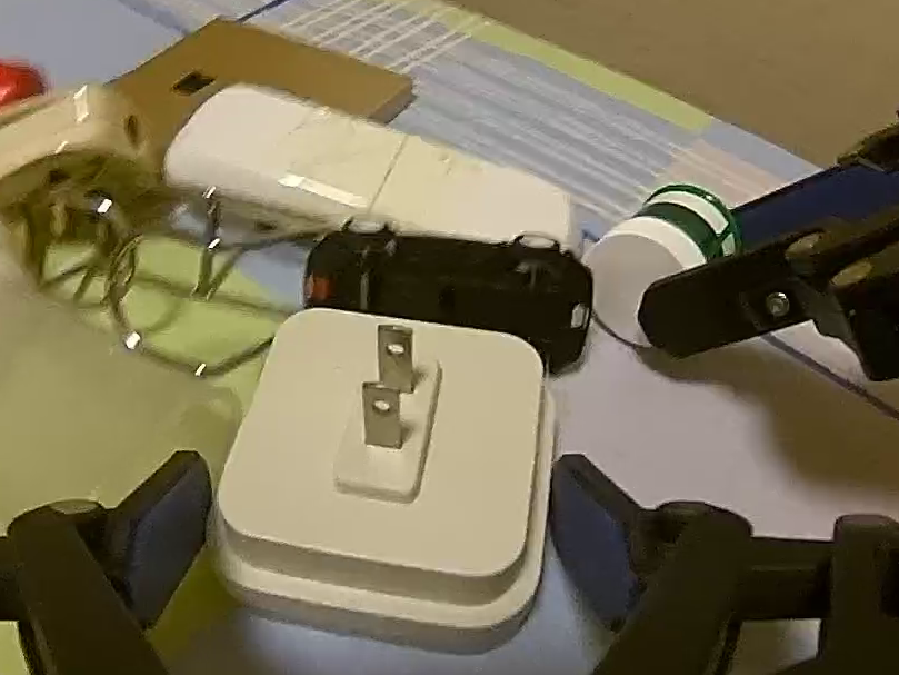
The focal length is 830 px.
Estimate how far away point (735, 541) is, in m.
0.089
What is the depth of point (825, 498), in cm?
17.0
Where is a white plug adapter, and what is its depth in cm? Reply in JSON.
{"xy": [387, 474], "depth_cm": 14.1}
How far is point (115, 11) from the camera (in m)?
0.321
